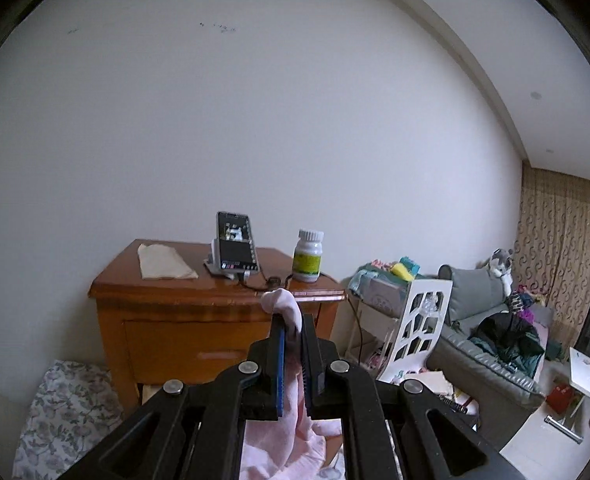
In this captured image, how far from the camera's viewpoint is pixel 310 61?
0.762 meters

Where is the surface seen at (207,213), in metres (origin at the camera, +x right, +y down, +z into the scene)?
(-0.274, -0.088, 0.716)

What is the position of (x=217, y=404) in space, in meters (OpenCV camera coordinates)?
(-0.023, 0.048, 0.056)

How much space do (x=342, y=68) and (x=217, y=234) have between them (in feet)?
2.919

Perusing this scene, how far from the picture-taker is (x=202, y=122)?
2.153 ft

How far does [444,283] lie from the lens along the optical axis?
0.909 m

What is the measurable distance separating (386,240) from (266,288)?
2.660ft

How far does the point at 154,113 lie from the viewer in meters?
0.581

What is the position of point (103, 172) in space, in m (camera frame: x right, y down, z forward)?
(-0.584, -0.222, 0.542)

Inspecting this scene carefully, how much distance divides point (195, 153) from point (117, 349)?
58.6 cm

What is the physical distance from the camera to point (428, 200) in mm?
1170

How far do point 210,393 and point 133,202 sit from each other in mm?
735

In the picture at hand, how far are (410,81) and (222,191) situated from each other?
3.812 ft

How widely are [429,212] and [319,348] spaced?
133.9 centimetres

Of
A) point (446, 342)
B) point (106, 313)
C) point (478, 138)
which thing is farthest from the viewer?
point (478, 138)

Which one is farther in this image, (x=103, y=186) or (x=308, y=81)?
(x=308, y=81)

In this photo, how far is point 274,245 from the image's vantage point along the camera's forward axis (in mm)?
834

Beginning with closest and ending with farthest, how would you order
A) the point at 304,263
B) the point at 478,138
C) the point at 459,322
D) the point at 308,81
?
1. the point at 304,263
2. the point at 308,81
3. the point at 459,322
4. the point at 478,138

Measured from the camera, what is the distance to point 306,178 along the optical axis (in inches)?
33.21

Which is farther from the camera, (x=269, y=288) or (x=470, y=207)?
(x=470, y=207)

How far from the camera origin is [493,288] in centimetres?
140.6

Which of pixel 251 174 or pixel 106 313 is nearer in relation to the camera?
pixel 106 313

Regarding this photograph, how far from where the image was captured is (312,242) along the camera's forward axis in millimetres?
478
